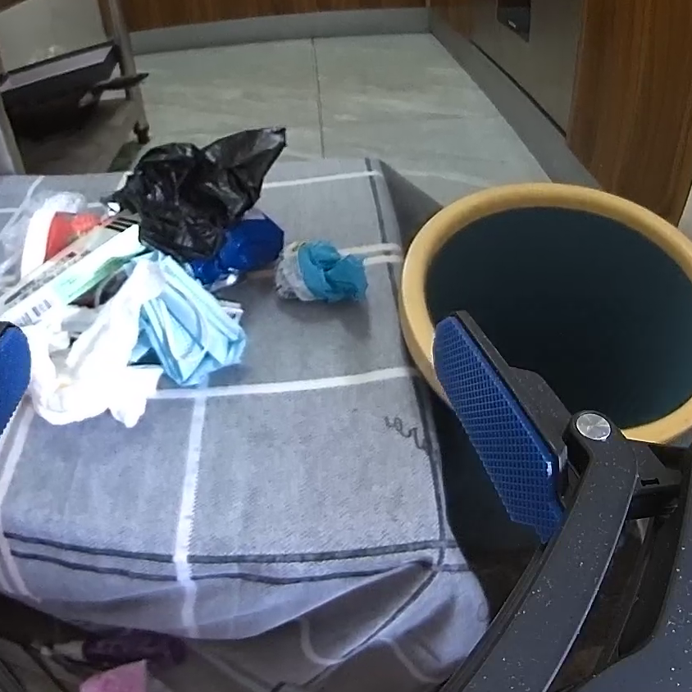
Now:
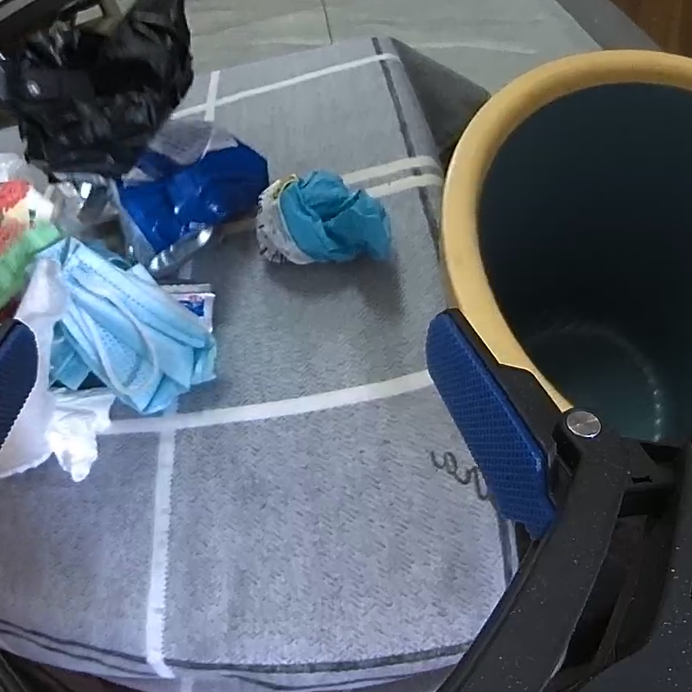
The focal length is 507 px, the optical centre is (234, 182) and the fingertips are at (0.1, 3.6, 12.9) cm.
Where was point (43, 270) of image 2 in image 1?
[143, 265]
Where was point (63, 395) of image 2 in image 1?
[124, 367]
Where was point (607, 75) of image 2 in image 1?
[541, 200]
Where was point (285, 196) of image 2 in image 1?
[301, 250]
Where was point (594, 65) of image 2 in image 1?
[531, 192]
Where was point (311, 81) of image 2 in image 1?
[318, 183]
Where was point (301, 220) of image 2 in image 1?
[310, 267]
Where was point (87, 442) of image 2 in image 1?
[139, 401]
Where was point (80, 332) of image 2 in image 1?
[155, 316]
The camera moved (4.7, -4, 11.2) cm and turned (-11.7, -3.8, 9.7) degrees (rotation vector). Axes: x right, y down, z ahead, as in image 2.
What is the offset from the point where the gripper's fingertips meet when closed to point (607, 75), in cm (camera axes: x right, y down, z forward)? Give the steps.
In image 1: (541, 200)
Lens distortion: too large to triangulate
Depth by eye ≈ 23.6 cm
Right of the camera ≈ 22.2 cm
Down from the camera ≈ -6.4 cm
From the fingertips = (right, down, depth) − fingertips = (22.2, -6.4, 23.6) − (0.1, 3.6, 12.9) = (22.1, -10.0, 10.7) cm
Would closing now pinch that exact spot? no
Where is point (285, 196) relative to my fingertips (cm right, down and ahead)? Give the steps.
In image 1: (301, 250)
Lens distortion: small
Without the rotation = (301, 250) rotated by (11.7, 3.8, -9.7) degrees = (337, 131)
Shift in y = 131 − 196 = -65 px
Pixels from centre = 131 − 182 = -51 px
Depth = (focal length × move down − pixels from centre × move ahead) / shift = (507 × (-4) − (-51) × 11.2) / (-65) = (-2028 − (-571.2)) / (-65) = -1456.8 / (-65) = 22.4 cm
Right of the camera = (x − centre x) × depth / focal length = (285 − 234) × 22.4 / 507 = 2.3 cm
Down from the camera = (y − centre y) × depth / focal length = (196 − 182) × 22.4 / 507 = 0.6 cm
From the fingertips = (right, down, depth) − fingertips = (2.3, 0.6, 22.4) − (0.1, 3.6, 12.9) = (2.2, -3.0, 9.5) cm
Would closing now pinch that exact spot? no
